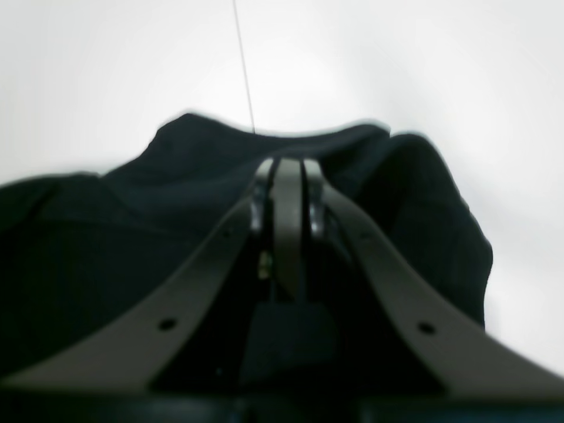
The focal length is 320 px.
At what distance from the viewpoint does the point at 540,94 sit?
7.32 inches

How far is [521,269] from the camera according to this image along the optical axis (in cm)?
18.5

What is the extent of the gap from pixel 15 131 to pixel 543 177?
46.0cm

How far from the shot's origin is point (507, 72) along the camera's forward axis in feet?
0.63

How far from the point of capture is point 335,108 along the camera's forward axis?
226 mm

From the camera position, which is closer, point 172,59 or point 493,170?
point 493,170

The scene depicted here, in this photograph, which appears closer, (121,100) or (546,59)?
(546,59)

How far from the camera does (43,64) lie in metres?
0.33

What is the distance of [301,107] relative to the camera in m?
0.23

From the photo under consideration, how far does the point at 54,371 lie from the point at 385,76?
0.23 m

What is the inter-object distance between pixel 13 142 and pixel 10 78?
0.07m

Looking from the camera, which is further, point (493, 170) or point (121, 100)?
point (121, 100)

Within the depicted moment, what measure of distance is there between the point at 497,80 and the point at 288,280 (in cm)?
19.4

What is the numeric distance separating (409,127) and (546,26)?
0.320ft

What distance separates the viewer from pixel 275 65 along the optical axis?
9.61 inches

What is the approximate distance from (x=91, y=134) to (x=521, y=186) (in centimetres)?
34.5

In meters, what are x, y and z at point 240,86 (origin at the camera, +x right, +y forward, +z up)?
(-0.032, 0.253, 0.098)

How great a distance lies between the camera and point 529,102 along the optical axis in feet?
0.62

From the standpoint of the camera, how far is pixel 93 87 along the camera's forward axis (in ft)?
1.00

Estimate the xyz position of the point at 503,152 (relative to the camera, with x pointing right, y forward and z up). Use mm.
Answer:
(136, 191, 36)

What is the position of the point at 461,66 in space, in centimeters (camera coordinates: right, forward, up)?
(11.5, 20.1, 9.3)
